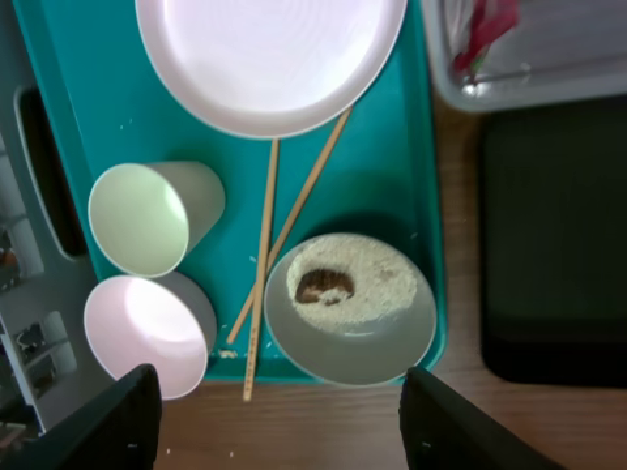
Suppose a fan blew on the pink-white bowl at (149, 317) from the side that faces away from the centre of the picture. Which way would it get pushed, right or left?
Right

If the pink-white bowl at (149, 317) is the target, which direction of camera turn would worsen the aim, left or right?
Right

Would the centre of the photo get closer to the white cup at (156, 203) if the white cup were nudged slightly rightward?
Yes

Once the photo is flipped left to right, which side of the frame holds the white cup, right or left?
Right

